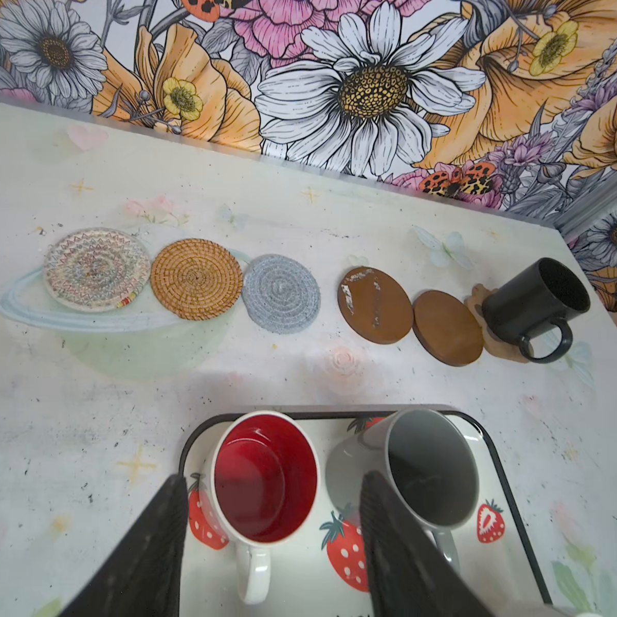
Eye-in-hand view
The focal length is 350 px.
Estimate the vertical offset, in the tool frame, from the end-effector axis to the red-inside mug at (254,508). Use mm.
Down: 209 mm
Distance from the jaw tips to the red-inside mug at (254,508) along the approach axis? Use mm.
137 mm
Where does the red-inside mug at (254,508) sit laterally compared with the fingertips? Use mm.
Left: 17 mm
